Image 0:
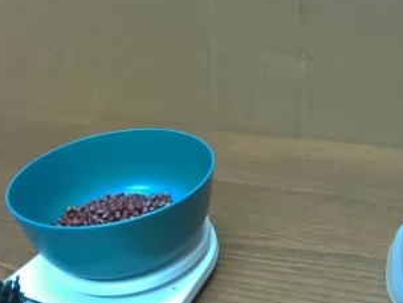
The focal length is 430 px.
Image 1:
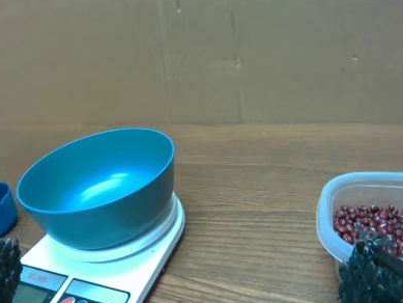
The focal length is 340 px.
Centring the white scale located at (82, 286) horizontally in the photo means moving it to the right.
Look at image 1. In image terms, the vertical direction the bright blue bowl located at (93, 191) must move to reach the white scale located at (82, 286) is down.
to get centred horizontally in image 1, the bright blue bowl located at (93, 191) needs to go right.
